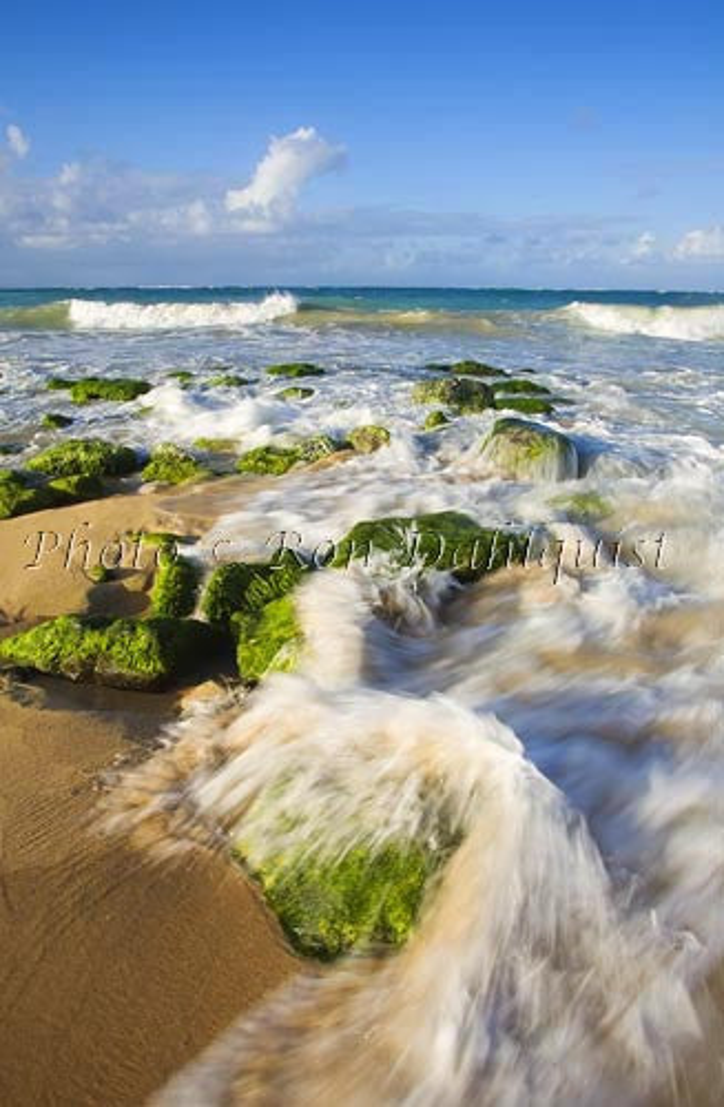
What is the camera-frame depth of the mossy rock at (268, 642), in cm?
356.6
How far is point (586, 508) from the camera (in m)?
5.391
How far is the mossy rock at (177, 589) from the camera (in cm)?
431.6
